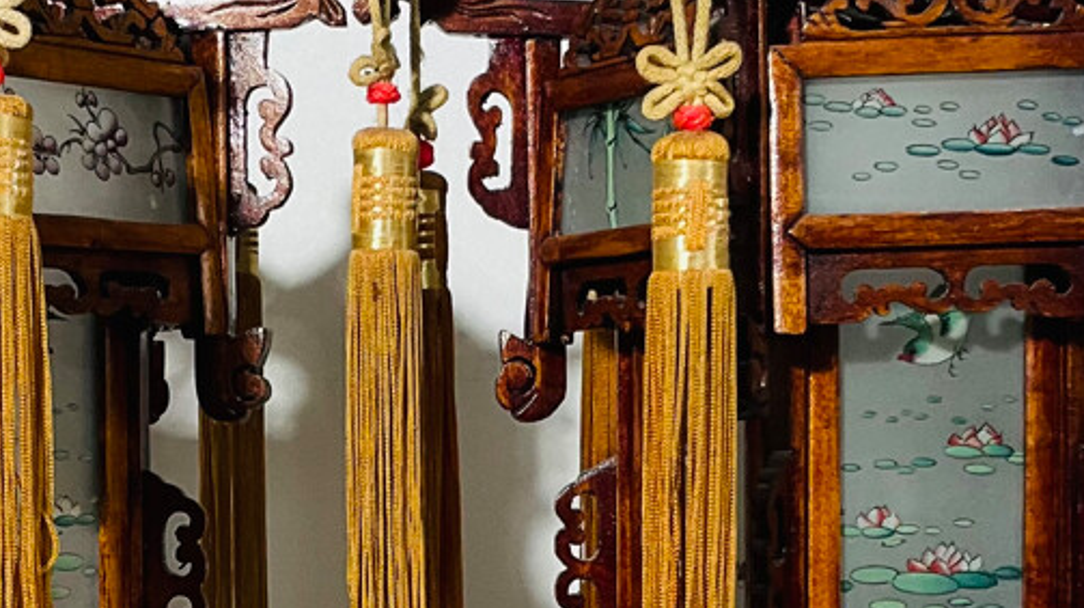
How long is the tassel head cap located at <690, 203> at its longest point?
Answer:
about 3.3 centimetres
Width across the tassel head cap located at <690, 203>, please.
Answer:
about 1.8 centimetres
